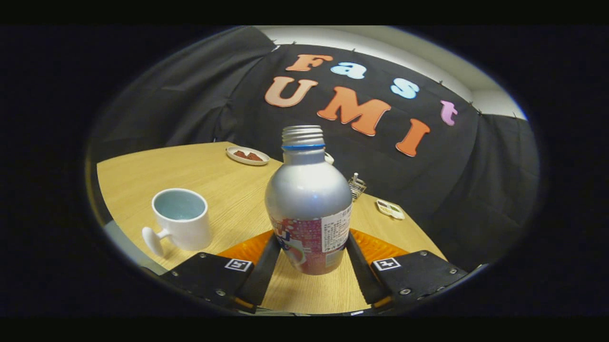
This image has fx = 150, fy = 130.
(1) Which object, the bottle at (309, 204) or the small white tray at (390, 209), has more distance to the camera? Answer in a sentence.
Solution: That would be the small white tray.
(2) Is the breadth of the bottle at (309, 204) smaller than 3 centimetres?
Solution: nope
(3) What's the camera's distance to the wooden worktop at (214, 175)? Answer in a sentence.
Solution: I'd say 42.2 centimetres.
